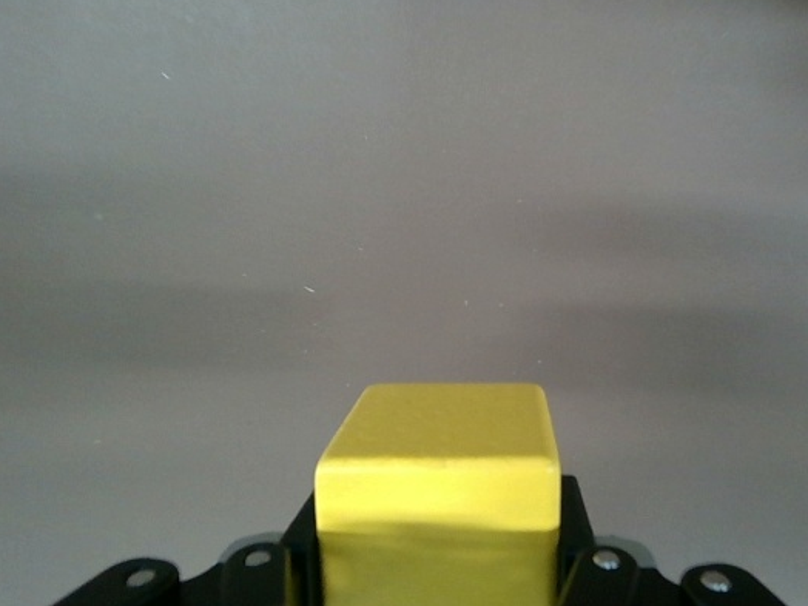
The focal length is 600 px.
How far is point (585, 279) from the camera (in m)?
0.383
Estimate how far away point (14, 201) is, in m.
0.358
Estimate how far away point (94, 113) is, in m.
0.345
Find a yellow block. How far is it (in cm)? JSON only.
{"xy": [438, 474], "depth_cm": 13.1}
